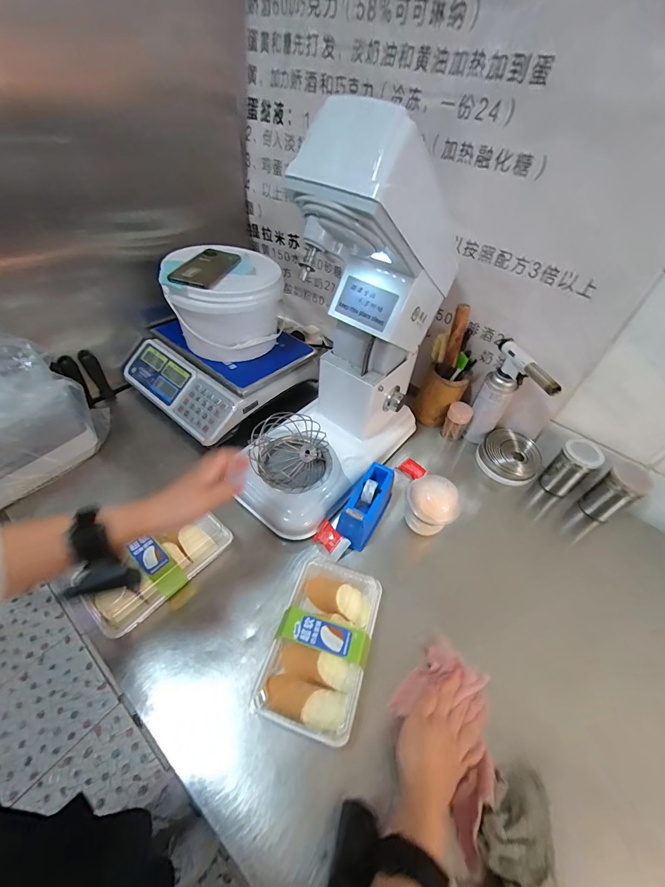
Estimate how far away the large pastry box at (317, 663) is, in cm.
48.3
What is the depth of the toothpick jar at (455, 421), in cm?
77.7
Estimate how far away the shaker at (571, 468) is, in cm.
69.3
